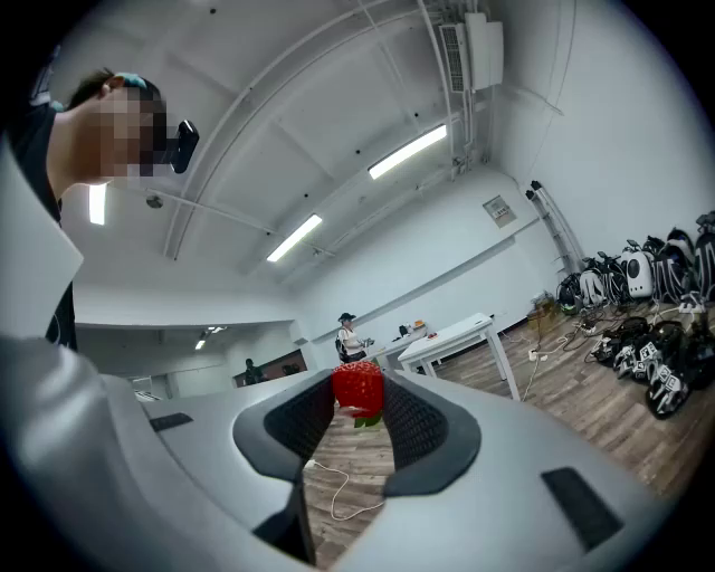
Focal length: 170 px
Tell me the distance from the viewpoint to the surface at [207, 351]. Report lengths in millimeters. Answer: 5323 mm.
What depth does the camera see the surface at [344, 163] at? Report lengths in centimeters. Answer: 228.8 cm or so.
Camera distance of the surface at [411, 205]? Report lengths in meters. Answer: Roughly 3.240 m from the viewpoint.
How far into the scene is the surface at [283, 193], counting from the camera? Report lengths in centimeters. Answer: 238.1 cm.
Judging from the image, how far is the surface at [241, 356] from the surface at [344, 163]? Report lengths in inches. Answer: About 298.0 in apart.
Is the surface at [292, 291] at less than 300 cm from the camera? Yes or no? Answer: No
